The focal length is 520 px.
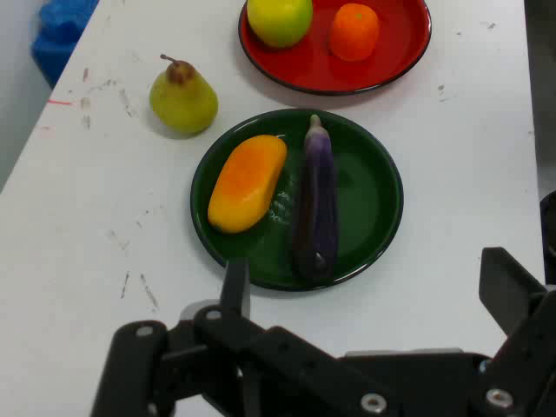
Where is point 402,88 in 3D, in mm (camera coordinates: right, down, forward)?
(153, -148, 650)

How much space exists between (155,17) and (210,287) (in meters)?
0.41

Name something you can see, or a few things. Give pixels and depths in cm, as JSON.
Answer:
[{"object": "green plate", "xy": [370, 187], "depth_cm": 57.5}, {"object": "purple eggplant", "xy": [317, 200], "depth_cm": 52.5}, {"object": "mango", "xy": [249, 182], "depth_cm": 53.5}]

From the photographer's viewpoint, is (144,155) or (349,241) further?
(144,155)

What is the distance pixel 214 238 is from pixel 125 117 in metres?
0.22

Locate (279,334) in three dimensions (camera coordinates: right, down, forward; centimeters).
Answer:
(0.0, 2.8, 11.8)

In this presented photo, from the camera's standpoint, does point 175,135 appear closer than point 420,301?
No

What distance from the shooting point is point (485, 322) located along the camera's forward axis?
1.649 feet

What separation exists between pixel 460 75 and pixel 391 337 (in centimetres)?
34.9

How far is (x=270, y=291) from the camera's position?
0.53 meters

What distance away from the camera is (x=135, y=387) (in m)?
0.11

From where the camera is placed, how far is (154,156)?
2.016 feet

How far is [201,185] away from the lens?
564mm

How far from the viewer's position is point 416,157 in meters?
0.60

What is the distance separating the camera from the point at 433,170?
1.932 feet

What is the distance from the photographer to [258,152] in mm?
556

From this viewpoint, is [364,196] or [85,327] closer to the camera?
[85,327]

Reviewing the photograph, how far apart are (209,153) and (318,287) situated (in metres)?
0.19
